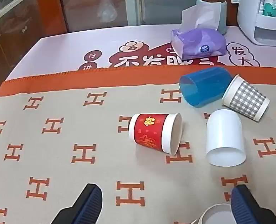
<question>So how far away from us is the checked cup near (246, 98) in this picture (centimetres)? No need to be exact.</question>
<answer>39 centimetres</answer>
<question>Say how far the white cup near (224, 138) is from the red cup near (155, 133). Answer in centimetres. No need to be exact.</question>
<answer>11 centimetres</answer>
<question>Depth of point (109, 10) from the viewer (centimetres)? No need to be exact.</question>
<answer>80 centimetres</answer>
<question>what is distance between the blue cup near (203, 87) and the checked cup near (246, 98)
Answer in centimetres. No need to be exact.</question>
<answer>9 centimetres</answer>
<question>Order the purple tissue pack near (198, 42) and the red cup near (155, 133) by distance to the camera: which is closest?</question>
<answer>the red cup</answer>
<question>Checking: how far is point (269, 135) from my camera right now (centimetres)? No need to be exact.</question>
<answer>39 centimetres</answer>
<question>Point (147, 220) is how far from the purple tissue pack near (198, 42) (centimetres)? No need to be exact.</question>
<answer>47 centimetres</answer>
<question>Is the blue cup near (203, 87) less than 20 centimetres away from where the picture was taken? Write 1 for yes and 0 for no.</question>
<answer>0</answer>
